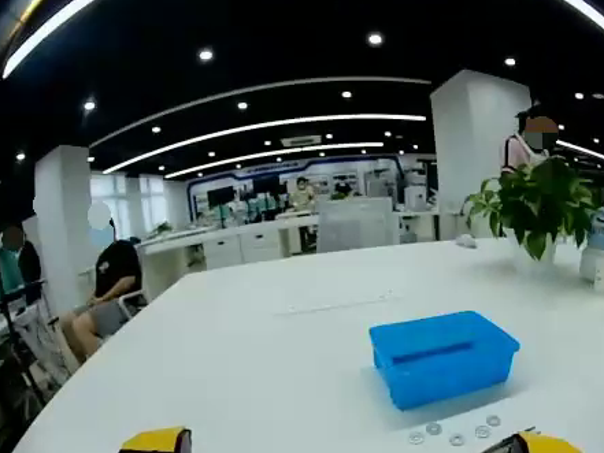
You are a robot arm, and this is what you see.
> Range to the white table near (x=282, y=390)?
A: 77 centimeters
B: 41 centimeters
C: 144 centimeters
B: 41 centimeters
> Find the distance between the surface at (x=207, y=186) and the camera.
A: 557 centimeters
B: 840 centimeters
A: 557 centimeters
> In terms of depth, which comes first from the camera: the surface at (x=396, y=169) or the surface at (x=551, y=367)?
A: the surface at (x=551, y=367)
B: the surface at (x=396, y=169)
A: the surface at (x=551, y=367)
